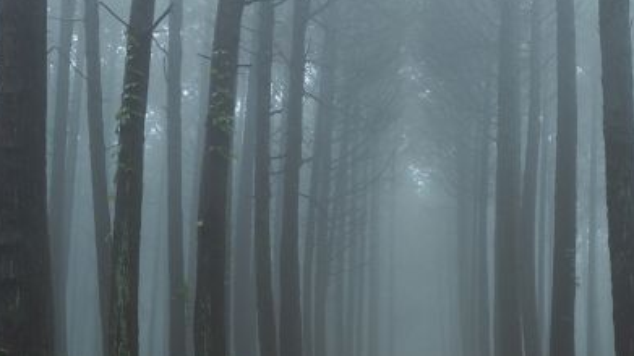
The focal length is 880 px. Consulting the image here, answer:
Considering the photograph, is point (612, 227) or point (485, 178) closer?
point (612, 227)

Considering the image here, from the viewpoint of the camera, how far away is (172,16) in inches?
799

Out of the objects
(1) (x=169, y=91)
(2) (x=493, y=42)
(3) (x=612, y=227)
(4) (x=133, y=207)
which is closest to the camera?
(4) (x=133, y=207)

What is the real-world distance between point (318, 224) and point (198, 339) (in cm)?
1561

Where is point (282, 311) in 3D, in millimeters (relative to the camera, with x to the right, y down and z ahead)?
(-652, 2610, 17129)

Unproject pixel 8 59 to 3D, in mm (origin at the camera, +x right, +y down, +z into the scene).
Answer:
(-2493, -958, 7656)

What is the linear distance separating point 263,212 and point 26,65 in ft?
28.4

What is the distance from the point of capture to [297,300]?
17.5 metres

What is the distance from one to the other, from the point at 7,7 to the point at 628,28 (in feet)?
26.3

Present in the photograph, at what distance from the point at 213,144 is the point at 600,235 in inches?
1605

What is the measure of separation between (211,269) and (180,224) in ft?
25.6

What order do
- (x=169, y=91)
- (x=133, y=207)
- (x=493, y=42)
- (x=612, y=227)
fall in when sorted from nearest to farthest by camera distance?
(x=133, y=207) < (x=612, y=227) < (x=169, y=91) < (x=493, y=42)

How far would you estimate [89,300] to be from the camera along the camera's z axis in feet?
145

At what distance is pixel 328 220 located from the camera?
25.7 meters

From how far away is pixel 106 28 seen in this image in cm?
2938

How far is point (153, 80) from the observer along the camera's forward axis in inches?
1464

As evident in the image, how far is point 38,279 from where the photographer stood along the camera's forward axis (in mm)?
7513

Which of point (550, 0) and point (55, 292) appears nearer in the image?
point (55, 292)

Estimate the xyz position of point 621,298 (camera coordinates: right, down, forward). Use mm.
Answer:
(3896, 1536, 10783)

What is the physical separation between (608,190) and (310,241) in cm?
1298

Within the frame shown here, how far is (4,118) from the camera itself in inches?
297

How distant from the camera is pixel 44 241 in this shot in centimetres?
784

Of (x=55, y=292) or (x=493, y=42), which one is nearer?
(x=55, y=292)
